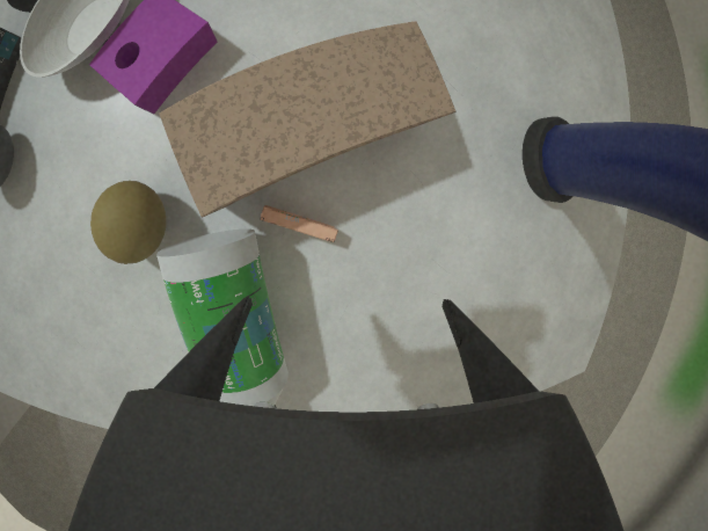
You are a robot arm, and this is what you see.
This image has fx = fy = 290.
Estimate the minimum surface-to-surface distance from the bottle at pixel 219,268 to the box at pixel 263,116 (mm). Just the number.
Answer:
17
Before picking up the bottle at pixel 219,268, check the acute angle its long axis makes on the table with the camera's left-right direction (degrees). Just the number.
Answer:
83
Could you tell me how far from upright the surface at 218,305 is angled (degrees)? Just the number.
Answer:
75
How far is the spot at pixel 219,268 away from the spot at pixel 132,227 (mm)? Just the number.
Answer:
64
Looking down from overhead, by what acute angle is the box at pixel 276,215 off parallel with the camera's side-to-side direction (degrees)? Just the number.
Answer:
20
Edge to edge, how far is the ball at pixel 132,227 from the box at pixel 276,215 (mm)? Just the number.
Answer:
67
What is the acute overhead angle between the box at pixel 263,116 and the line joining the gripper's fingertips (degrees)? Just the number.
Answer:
23
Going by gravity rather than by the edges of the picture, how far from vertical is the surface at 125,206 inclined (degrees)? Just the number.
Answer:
52
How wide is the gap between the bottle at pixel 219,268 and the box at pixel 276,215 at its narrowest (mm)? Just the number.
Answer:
8
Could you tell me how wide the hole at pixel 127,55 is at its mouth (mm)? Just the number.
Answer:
21
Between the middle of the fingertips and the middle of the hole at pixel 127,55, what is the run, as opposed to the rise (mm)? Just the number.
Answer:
203
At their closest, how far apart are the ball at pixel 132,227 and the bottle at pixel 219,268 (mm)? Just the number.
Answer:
5
